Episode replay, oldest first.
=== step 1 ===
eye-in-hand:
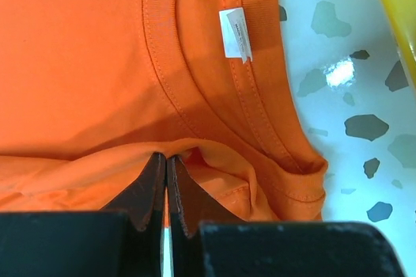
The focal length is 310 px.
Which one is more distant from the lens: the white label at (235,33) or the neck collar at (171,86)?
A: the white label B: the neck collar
B: the neck collar
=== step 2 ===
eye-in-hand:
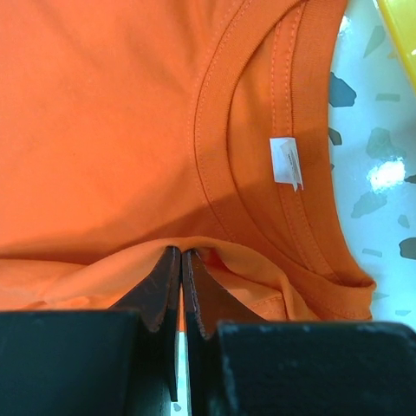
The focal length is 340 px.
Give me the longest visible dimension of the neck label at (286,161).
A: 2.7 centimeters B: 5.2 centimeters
A: 2.7 centimeters
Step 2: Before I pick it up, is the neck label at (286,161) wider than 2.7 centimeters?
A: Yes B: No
B: No
